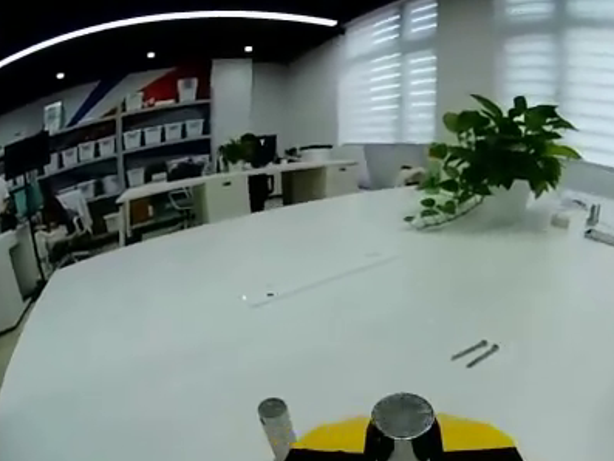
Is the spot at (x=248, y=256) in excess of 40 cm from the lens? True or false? true
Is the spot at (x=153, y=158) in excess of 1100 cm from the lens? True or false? false
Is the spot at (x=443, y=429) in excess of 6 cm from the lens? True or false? true
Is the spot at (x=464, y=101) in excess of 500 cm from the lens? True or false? false
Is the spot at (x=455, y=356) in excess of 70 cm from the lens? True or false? false
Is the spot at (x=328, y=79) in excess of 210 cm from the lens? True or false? true
